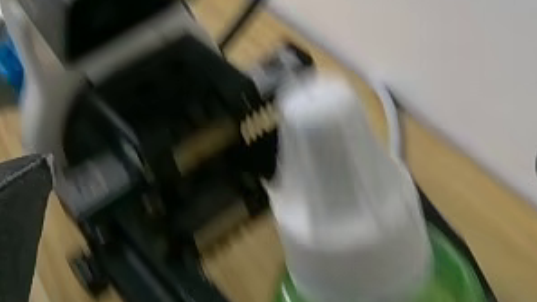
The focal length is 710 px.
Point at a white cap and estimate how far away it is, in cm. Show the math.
Position in the image: (344, 199)
Opposite edges: (275, 214), (410, 179)
Apparent size = √((410 − 275)² + (214 − 179)²) = 139 px
Physical size ≈ 2.7 cm
Distance = focal length × physical size ÷ apparent size = 710 × 2.7 ÷ 139 = 13.8 cm
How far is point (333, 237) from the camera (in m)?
0.131
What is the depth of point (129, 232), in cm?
17.6
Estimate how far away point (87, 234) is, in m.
0.182
